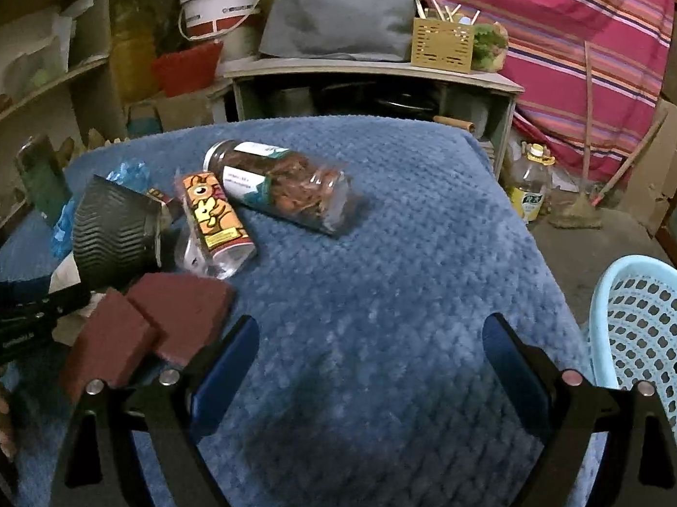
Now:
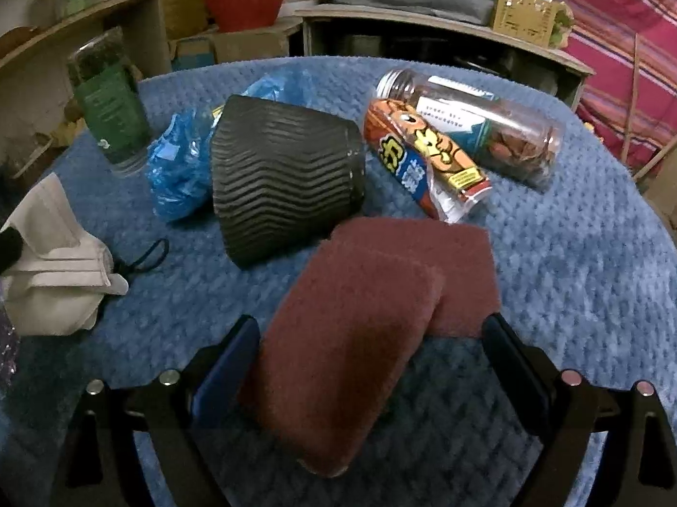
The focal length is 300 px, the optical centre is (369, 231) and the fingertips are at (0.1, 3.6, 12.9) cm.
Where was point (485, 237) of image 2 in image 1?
[225, 289]
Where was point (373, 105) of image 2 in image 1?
[180, 182]
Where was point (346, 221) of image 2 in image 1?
[140, 276]
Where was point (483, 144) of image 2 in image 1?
[269, 201]
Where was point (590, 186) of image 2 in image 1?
[414, 222]
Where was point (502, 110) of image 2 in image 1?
[288, 165]
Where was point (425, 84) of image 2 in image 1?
[230, 152]
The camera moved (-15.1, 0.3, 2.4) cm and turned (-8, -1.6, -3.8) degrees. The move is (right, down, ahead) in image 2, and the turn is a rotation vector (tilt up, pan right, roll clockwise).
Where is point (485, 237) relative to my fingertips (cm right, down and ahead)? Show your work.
In image 1: (225, 289)
Lens distortion: too large to triangulate
Depth ≈ 15.2 cm
Right of the camera ≈ 6.2 cm
Down from the camera ≈ 0.3 cm
Offset = (right, down, depth) - fingertips = (6.2, 0.3, 15.2) - (0.1, 3.6, 12.9) = (6.1, -3.3, 2.3) cm
Between the fingers? no
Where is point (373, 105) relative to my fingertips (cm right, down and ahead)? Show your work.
In image 1: (180, 182)
Lens distortion: too large to triangulate
Depth ≈ 18.8 cm
Right of the camera ≈ 0.3 cm
Down from the camera ≈ -8.5 cm
Offset = (right, down, depth) - fingertips = (0.3, -8.5, 18.8) - (0.1, 3.6, 12.9) = (0.2, -12.1, 5.9) cm
Between the fingers? no
